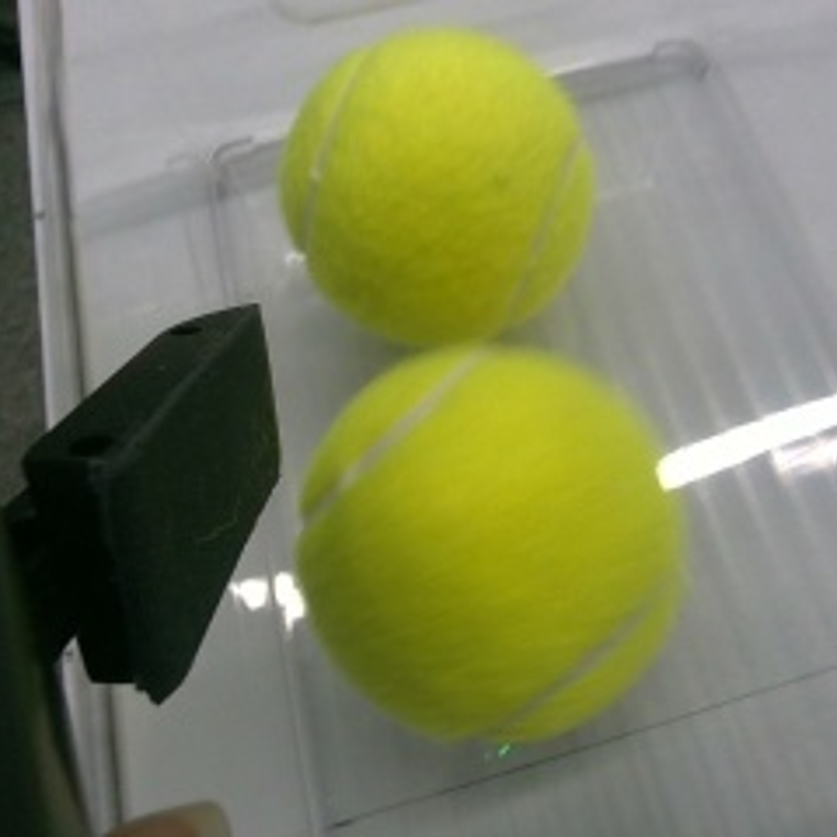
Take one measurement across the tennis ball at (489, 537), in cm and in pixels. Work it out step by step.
Physical size ≈ 6.5 cm
Edge pixels: (489, 350), (489, 737)
Apparent size = 737 - 350 = 387 px
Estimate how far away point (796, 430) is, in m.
0.181
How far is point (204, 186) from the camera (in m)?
0.218
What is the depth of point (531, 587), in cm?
11.7
